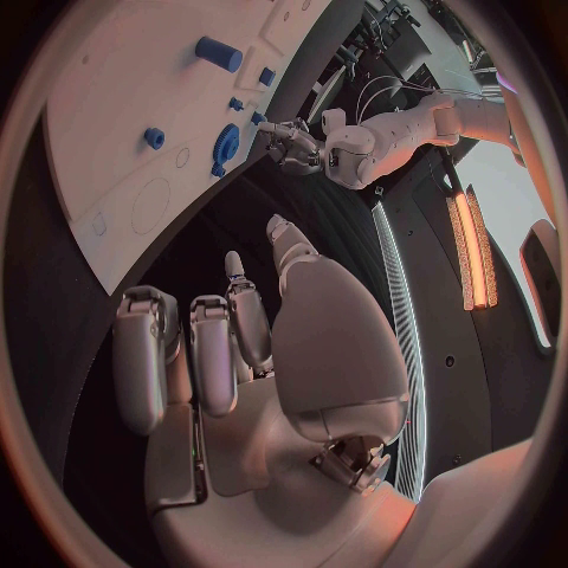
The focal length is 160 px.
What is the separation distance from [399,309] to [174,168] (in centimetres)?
165.3

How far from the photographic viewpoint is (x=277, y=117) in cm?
38.8

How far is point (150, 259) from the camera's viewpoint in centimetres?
21.7

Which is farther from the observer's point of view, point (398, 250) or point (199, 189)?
point (398, 250)

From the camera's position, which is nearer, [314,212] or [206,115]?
[206,115]

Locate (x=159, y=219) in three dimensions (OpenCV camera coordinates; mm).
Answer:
(-169, -72, 181)

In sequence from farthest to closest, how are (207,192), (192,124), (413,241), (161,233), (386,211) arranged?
(386,211) > (413,241) > (207,192) > (161,233) > (192,124)

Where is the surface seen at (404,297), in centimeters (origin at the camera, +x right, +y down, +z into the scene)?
(115.8, 10.4, 122.0)

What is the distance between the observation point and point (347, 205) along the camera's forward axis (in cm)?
168.9

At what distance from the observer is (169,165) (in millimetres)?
143

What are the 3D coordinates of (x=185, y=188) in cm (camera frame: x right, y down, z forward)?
(-14.5, -11.7, 20.4)

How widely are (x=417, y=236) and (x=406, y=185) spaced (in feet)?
3.21

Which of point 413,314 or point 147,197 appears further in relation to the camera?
point 413,314

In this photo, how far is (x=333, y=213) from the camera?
4.323ft

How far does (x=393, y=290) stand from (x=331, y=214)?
88.1 centimetres

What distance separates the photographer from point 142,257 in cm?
18.8

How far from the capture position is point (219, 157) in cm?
22.8

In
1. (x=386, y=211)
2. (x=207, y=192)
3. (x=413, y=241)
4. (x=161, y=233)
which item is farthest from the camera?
(x=386, y=211)

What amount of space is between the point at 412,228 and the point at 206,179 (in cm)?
206.7

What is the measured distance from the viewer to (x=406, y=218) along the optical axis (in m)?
1.57

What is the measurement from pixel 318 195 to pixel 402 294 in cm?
108.0

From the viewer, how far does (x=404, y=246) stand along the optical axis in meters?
1.46

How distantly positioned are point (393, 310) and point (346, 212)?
92.9cm
